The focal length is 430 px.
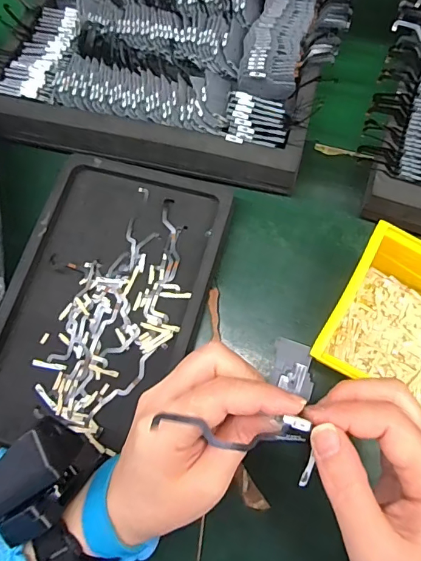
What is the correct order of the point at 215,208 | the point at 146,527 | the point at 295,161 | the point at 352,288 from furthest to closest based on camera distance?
the point at 215,208
the point at 295,161
the point at 352,288
the point at 146,527

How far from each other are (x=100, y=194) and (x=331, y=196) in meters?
0.21

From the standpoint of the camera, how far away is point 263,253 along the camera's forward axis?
0.37 m

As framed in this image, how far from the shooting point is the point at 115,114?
372 mm

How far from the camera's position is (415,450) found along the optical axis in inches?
7.68

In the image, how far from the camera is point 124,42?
0.39 meters

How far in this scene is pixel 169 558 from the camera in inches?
16.08

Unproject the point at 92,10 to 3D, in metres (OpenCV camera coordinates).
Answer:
(-0.112, -0.260, 0.404)

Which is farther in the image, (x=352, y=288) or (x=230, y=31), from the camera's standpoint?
(x=230, y=31)

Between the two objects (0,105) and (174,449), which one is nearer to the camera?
(174,449)

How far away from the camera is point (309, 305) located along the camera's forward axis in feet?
1.15

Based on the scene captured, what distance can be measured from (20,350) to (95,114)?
20.9 cm

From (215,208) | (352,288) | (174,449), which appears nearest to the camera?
(174,449)

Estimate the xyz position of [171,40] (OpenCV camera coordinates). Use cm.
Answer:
(-3.6, -22.4, 38.7)

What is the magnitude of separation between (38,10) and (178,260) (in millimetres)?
304

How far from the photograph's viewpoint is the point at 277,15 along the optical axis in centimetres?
37.8

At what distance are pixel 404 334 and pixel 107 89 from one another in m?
0.32

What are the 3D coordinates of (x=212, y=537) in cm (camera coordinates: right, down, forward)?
(0.3, 18.6, 33.0)

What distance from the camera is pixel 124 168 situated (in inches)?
15.36

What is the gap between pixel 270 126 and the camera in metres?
0.35

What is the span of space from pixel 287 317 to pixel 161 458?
173 mm

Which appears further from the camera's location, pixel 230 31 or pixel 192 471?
pixel 230 31
